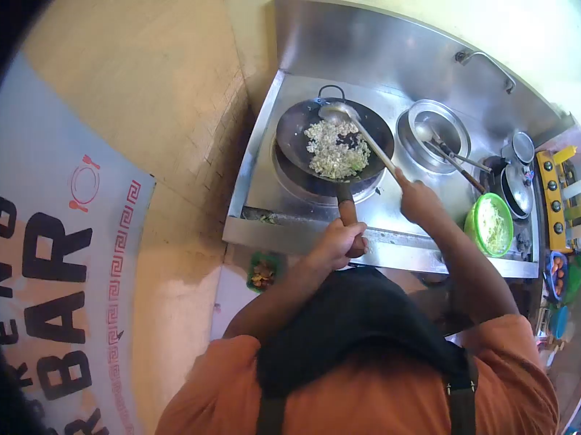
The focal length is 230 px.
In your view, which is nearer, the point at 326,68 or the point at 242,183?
the point at 242,183

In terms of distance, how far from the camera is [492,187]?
632 millimetres

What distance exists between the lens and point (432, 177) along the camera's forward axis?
727mm

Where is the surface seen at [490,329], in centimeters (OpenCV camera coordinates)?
(26.5, 15.7, 18.3)

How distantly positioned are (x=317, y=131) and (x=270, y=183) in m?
0.233

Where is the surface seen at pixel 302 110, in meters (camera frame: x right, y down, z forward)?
(0.032, -0.352, 0.675)

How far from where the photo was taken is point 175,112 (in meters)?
0.599

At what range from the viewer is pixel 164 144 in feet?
1.947

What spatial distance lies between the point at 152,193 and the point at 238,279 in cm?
87.8

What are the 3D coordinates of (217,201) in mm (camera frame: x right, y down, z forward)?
(-378, -84, 1112)

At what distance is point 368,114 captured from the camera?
0.658 meters

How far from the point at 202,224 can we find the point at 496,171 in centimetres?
133.5

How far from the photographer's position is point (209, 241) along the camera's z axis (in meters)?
1.081

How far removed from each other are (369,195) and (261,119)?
0.467m

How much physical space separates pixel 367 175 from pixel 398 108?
0.423 metres

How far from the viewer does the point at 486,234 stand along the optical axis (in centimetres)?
56.6

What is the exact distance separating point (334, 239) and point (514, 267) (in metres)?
0.843

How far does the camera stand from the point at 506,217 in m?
0.538

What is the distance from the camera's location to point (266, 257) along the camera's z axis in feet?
3.958
